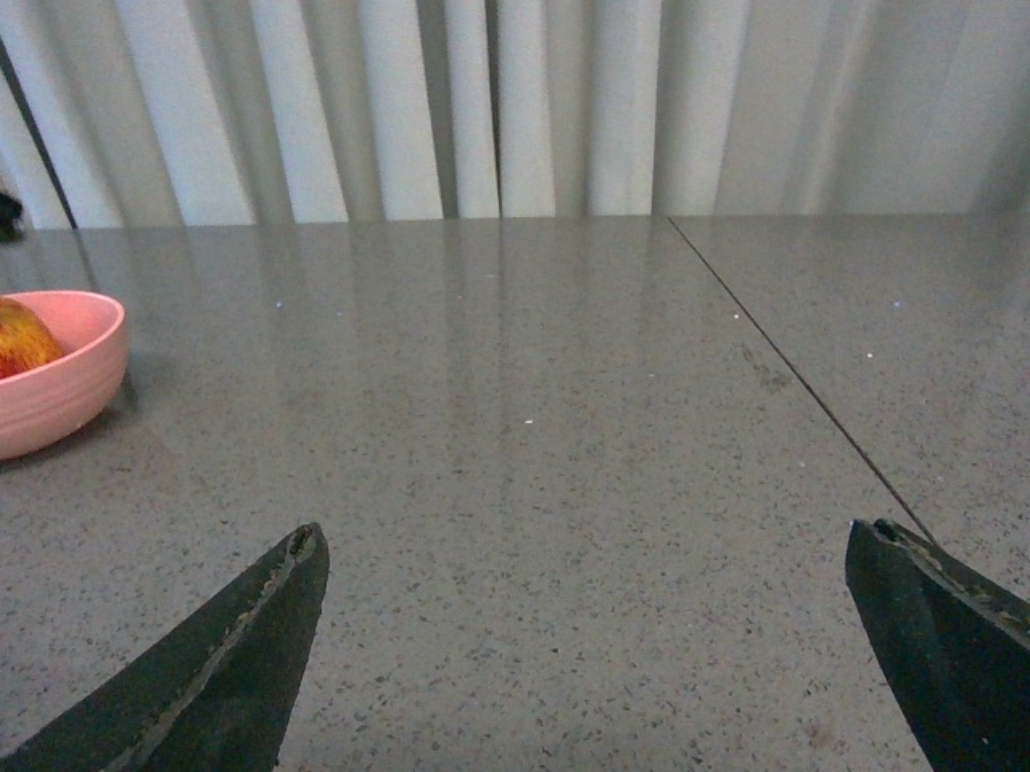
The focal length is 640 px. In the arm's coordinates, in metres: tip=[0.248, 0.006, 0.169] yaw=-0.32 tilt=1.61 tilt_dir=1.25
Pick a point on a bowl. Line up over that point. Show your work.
Bowl: at (50, 386)
Where the gripper would land: below the image
Gap right in the image ≈ -0.229 m
Gap up in the image ≈ 0.184 m
Image right, in the arm's axes = (cos(yaw), sin(yaw)) = (cos(-0.32), sin(-0.32)) = (0.949, -0.315)
Image up, in the arm's axes = (-sin(yaw), cos(yaw)) = (0.315, 0.949)
Move = gap right × image right + gap up × image up = -0.229 × (0.949, -0.315) + 0.184 × (0.315, 0.949) = (-0.159, 0.247) m
Target = tip + move = (0.248, 0.006) + (-0.159, 0.247) = (0.089, 0.253) m
Length of the move = √((-0.159)² + 0.247²) = 0.294 m
Lined up already (within 0.02 m)? 0.294 ≥ 0.02, so no
